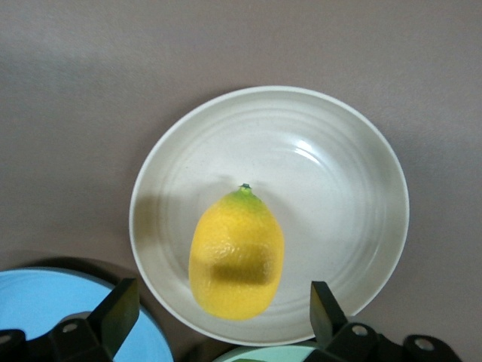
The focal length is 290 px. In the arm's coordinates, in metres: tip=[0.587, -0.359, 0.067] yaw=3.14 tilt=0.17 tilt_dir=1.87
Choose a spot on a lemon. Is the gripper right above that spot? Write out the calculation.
Lemon: at (236, 254)
Where the gripper would land: (225, 284)
Error right in the picture ≈ 0.007 m
Error up in the picture ≈ 0.018 m
Picture right, in the arm's axes = (cos(yaw), sin(yaw)) = (cos(3.14), sin(3.14)) = (-1.000, 0.002)
Picture up, in the arm's axes = (-sin(yaw), cos(yaw)) = (-0.002, -1.000)
Move = error right * picture right + error up * picture up = 0.007 * (-1.000, 0.002) + 0.018 * (-0.002, -1.000) = (-0.007, -0.018) m
New position = tip + move = (0.587, -0.359) + (-0.007, -0.018) = (0.580, -0.377) m
Length of the move = sqrt((-0.007)^2 + (-0.018)^2) = 0.019 m
Lined up (within 0.02 m)? 0.019 < 0.02, so yes
